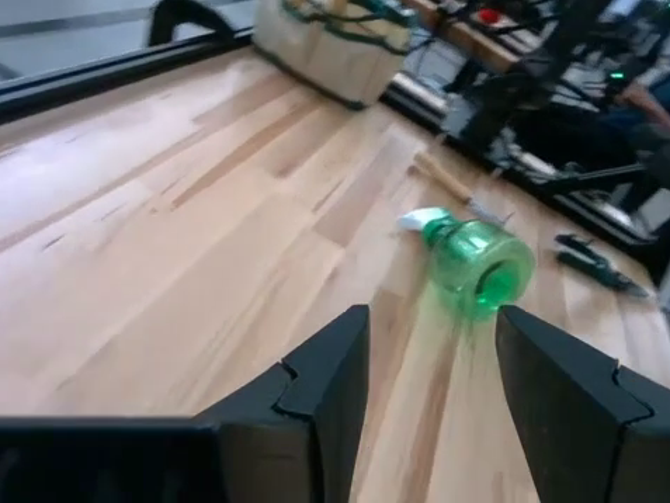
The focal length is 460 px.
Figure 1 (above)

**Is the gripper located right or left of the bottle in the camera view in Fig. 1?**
Left

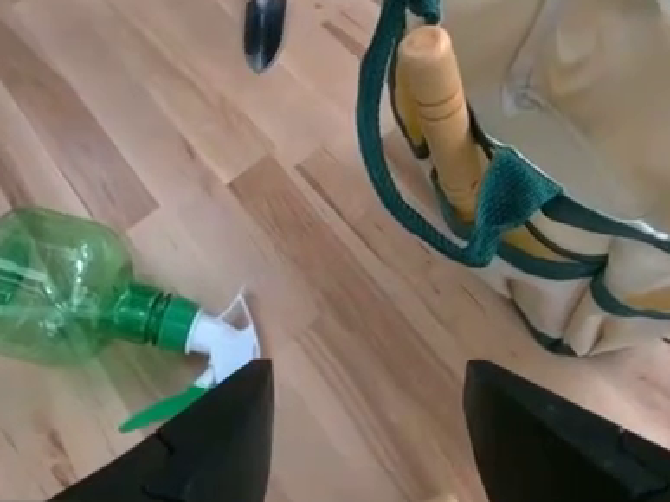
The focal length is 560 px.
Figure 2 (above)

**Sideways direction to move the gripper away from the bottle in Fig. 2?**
Right

